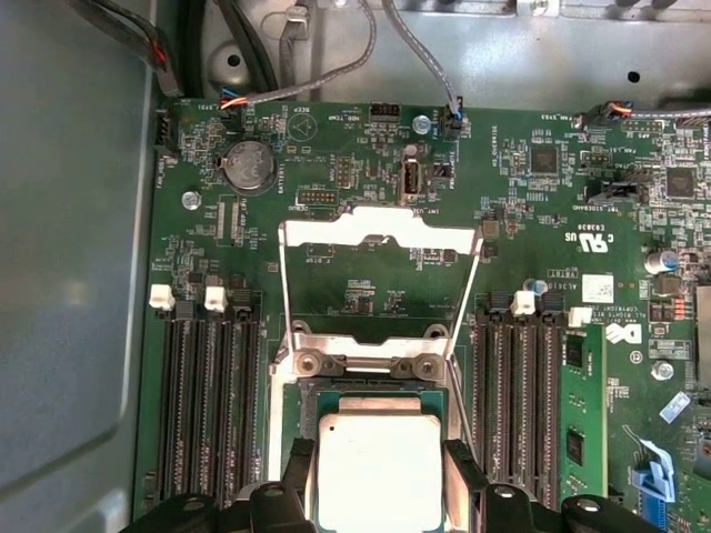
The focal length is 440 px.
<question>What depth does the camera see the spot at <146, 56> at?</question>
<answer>0.151 m.</answer>
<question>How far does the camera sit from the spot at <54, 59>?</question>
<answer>The camera is 0.124 m from the spot at <54, 59>.</answer>
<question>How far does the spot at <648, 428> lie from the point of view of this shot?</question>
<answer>Its depth is about 0.176 m.</answer>
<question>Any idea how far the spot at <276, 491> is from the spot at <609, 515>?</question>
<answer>Approximately 0.075 m.</answer>
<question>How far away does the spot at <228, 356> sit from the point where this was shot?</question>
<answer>Roughly 0.174 m.</answer>
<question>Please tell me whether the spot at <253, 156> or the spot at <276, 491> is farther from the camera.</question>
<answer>The spot at <253, 156> is the more distant one.</answer>
